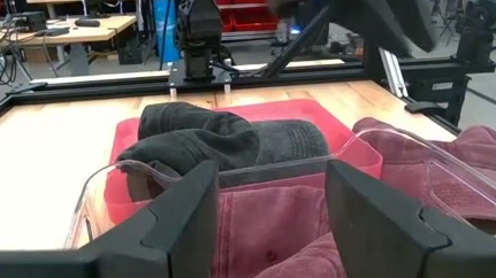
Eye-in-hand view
Projected onto the approach axis, the distance from the fingertips to the dark hat seen at 249,146 comes to 24 cm.
